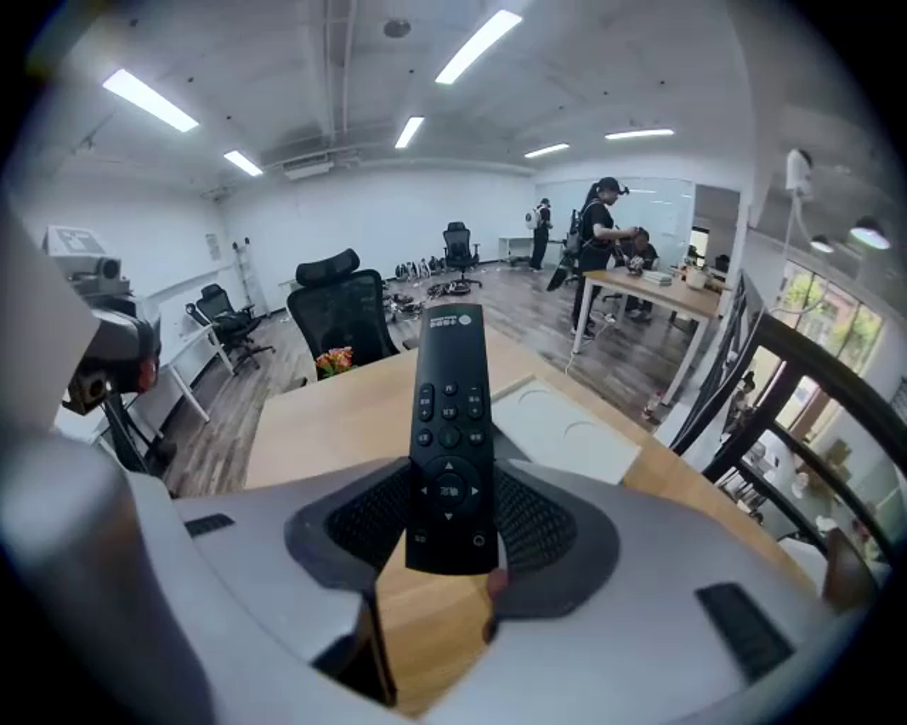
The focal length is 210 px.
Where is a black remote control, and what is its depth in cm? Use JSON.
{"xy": [451, 534], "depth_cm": 8.5}
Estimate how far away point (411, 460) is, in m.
0.099
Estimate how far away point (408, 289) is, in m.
4.181
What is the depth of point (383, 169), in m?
3.686
